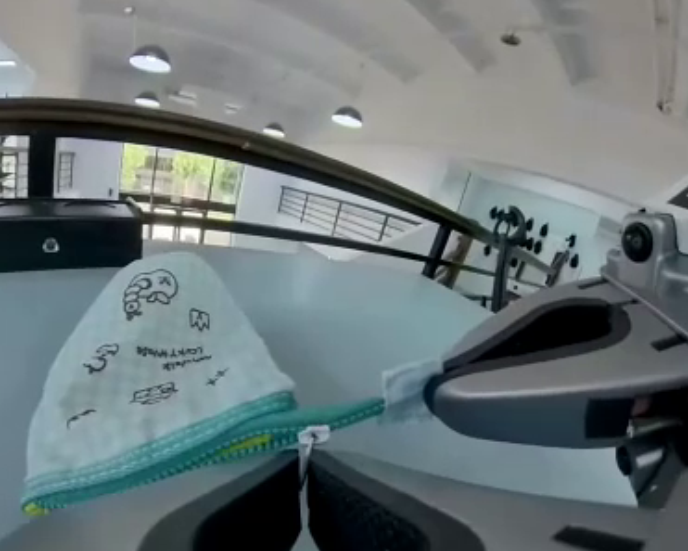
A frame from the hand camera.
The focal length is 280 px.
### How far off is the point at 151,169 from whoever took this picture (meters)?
4.88 metres

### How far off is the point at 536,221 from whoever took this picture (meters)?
5.13 metres

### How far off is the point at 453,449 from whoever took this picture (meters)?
0.20 metres

